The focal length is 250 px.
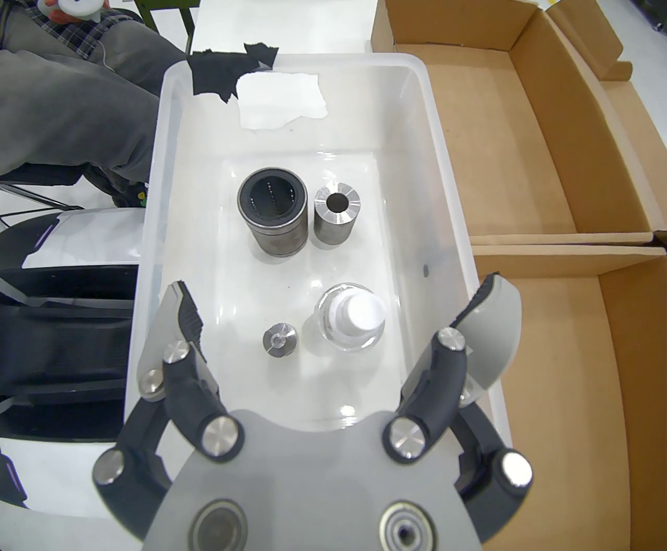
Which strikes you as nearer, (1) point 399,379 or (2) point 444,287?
(2) point 444,287

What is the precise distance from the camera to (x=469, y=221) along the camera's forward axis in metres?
0.258

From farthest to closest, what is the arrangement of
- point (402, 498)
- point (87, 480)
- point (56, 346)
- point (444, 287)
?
point (56, 346), point (87, 480), point (444, 287), point (402, 498)

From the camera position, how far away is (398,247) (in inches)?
9.58

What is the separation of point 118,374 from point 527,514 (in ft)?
2.232

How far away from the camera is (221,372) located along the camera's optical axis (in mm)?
216

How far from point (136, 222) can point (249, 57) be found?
1.527 ft

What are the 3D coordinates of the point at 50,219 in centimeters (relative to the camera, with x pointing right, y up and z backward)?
(-58.6, 10.0, -49.4)

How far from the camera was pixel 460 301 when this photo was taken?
15.0cm

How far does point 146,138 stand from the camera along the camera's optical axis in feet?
1.288

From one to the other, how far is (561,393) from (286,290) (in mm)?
283

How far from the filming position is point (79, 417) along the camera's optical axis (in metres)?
0.433

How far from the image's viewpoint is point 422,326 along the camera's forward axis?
204 mm

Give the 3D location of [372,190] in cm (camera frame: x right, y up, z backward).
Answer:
(5.0, 8.1, -26.7)

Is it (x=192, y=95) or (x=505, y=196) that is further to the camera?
(x=505, y=196)

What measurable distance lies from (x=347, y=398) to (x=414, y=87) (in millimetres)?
264

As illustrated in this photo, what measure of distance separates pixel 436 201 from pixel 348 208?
6.8 cm

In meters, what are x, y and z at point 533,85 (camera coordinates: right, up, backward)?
(0.274, 0.237, -0.296)

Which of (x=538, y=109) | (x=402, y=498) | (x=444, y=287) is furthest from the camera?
(x=538, y=109)

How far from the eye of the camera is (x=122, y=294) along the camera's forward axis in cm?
56.1

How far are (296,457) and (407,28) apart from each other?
0.446 metres

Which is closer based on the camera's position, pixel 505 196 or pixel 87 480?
pixel 505 196

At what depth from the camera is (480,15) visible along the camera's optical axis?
284 millimetres
